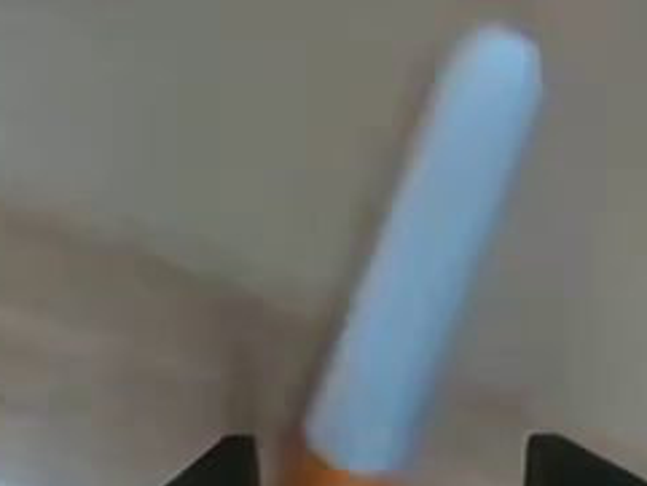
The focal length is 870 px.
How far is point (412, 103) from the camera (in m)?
0.090
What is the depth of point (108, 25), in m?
0.087
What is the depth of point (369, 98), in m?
0.089
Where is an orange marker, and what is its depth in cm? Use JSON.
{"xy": [350, 457], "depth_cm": 10.3}
